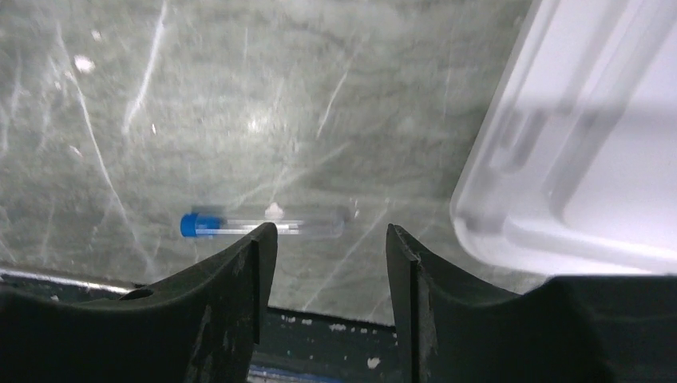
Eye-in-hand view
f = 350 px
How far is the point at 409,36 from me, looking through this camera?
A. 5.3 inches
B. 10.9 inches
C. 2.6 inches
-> A
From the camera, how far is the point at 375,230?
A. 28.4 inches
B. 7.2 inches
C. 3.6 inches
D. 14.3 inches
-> B
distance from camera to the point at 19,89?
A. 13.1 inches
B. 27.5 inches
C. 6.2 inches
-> C
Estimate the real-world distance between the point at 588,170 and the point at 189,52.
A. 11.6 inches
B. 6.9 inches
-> B
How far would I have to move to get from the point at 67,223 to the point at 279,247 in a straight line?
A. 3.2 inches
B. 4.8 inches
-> B
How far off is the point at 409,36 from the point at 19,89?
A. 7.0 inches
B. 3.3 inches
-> A
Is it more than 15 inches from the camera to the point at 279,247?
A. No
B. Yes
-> A
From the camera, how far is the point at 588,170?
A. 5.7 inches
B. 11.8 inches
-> A
